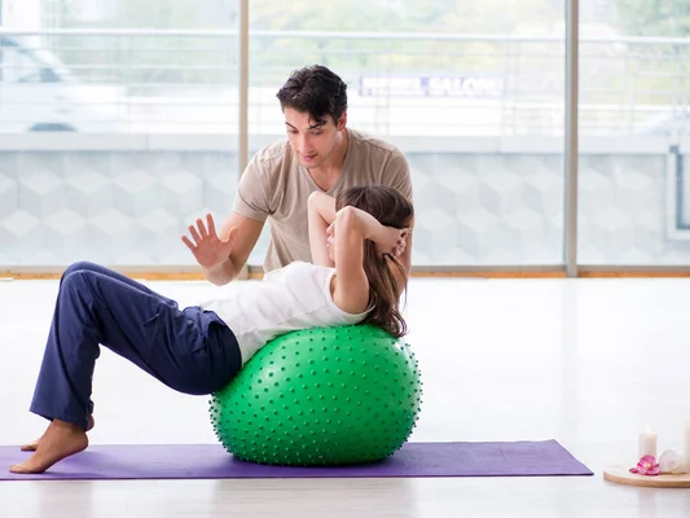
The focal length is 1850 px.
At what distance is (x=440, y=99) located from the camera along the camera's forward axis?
1126cm

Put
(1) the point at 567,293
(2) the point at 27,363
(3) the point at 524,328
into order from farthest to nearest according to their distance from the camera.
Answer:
(1) the point at 567,293, (3) the point at 524,328, (2) the point at 27,363

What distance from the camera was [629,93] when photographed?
11.3 metres

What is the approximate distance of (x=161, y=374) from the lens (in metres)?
4.03

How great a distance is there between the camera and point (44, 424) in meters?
4.76

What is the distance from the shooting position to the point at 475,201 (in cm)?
1128

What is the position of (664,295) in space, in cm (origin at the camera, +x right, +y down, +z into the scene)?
(168, 19, 969)

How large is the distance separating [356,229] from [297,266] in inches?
10.8

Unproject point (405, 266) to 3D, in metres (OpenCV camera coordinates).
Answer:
(0.15, 0.02, 4.53)

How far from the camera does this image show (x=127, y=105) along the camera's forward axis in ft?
36.1

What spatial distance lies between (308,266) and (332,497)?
0.67 metres

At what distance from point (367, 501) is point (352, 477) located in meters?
0.31

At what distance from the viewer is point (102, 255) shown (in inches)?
433

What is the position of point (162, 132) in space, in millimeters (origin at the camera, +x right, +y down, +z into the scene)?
(-1092, -755, 11033)

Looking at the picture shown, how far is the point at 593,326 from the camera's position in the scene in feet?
25.4

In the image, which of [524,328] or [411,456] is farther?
[524,328]

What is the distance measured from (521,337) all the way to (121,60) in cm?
441

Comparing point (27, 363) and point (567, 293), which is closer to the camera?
point (27, 363)

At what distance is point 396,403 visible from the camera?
3950mm

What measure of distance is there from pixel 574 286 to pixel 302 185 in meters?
5.71

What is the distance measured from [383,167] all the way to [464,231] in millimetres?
6546

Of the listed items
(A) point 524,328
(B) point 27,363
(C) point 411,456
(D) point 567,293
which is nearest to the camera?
(C) point 411,456

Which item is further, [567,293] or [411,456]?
[567,293]
